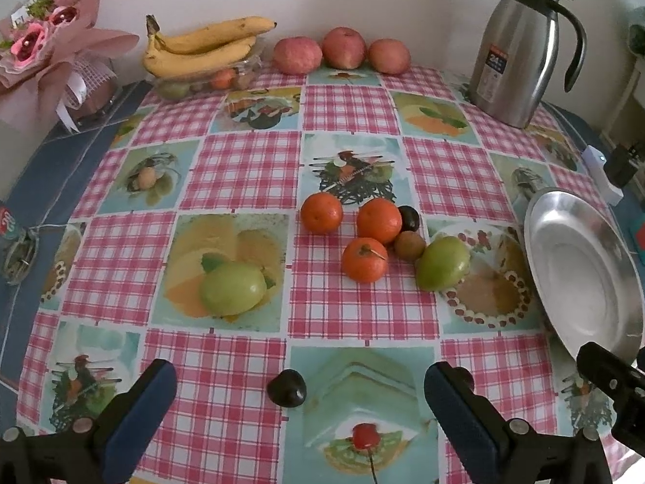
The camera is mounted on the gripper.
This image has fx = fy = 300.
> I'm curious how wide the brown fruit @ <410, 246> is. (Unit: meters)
Just about 0.025 m.
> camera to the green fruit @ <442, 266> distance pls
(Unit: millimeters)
217 mm.
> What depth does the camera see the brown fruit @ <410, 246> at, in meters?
The depth is 0.236 m.
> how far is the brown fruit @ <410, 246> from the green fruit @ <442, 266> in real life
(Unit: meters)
Straight line: 0.033 m.
